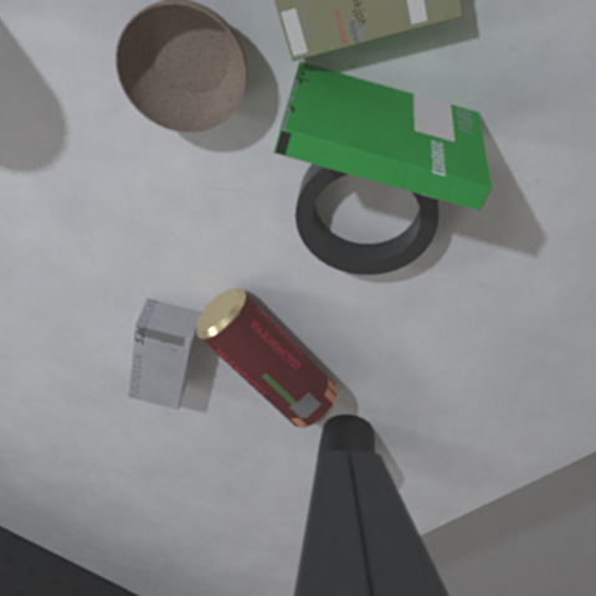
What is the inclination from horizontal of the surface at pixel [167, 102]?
Around 52°.

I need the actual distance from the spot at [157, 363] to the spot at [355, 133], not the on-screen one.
Around 29.7 cm.

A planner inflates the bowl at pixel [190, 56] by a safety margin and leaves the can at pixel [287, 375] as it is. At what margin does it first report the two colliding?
Around 14.8 cm.

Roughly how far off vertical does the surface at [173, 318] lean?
Around 0°.

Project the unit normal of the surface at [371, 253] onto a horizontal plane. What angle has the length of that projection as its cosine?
Around 0°.

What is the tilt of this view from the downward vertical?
Around 40°.

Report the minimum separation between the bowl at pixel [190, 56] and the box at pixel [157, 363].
Around 18.4 cm.

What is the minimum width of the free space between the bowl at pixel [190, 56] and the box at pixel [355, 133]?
Around 2.8 cm.

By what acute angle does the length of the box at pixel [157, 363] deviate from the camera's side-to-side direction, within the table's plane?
Around 77°.

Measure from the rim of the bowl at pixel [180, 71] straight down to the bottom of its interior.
Around 2.7 cm.

